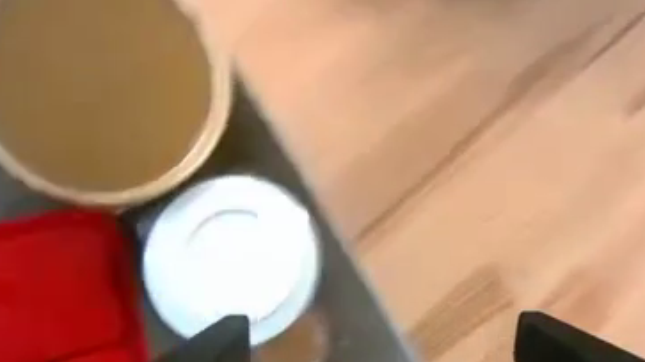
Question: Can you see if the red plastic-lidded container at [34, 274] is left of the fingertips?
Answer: Yes

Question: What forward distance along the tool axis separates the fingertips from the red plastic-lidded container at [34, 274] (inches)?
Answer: 1.8

